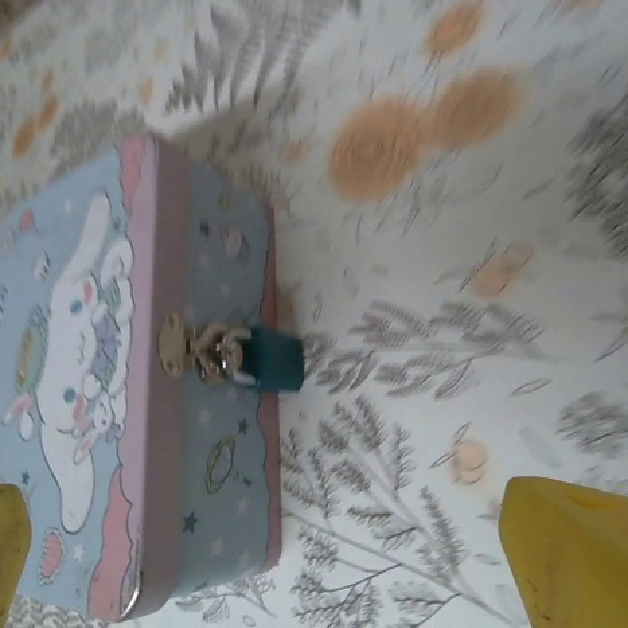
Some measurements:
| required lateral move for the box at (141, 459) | left |
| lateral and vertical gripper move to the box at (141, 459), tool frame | left by 1.5 inches; down by 1.7 inches |
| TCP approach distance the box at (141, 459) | 2.4 inches |
